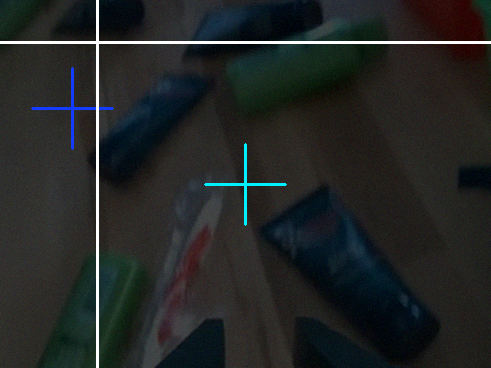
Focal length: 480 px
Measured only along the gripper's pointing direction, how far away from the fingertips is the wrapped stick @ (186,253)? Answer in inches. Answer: Along the gripper's pointing direction, the wrapped stick @ (186,253) lies ahead of the fingertips by 5.9 inches.
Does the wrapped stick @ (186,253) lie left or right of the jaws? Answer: Aligning the TCP with the wrapped stick @ (186,253) requires a shift to the left.
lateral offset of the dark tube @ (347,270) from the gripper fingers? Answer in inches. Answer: Laterally, the dark tube @ (347,270) lies away from the gripper tips by 1.8 inches right.
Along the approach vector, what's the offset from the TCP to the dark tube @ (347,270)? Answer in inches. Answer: Measured along the approach axis, the fingertips are short of the dark tube @ (347,270) by 4.0 inches.
